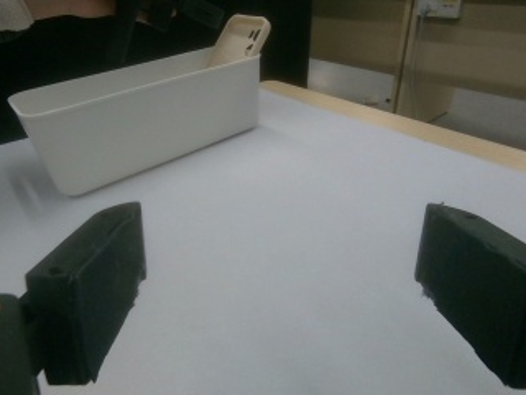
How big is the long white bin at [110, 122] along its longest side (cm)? 25.7 cm
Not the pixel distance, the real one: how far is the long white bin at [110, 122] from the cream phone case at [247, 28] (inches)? 8.8 in
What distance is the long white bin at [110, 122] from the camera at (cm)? 35.9 cm
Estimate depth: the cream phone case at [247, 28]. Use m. 0.461 m
